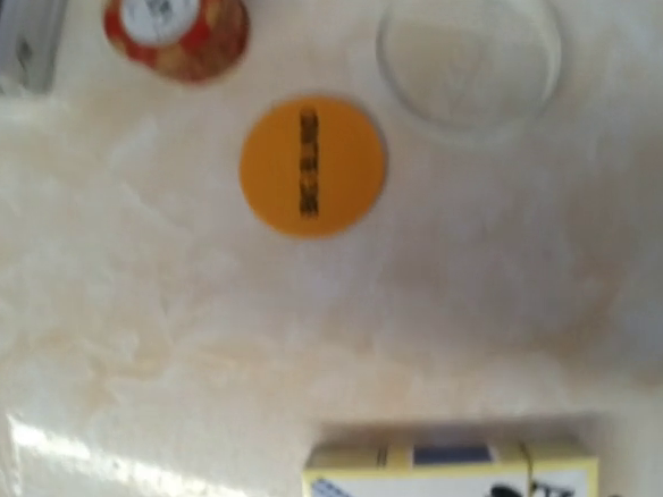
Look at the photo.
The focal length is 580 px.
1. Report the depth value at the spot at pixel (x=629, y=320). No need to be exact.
0.18 m
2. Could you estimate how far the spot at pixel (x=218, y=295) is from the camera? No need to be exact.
0.20 m
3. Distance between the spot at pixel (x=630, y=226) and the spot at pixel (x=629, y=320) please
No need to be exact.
0.03 m
